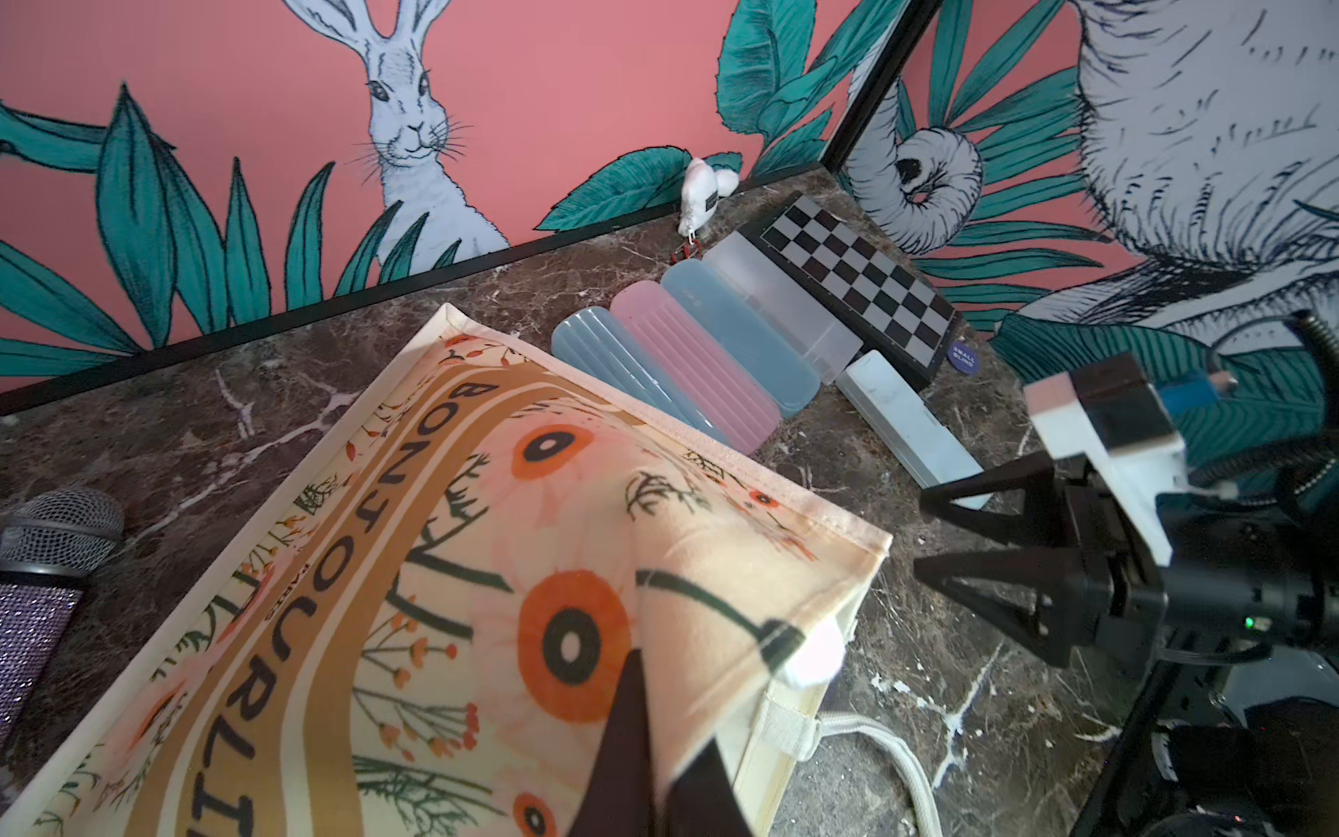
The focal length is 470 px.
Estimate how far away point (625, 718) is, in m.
0.072
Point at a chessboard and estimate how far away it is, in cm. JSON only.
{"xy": [890, 306], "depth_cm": 61.1}
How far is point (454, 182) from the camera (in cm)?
46.7
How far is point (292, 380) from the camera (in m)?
0.415
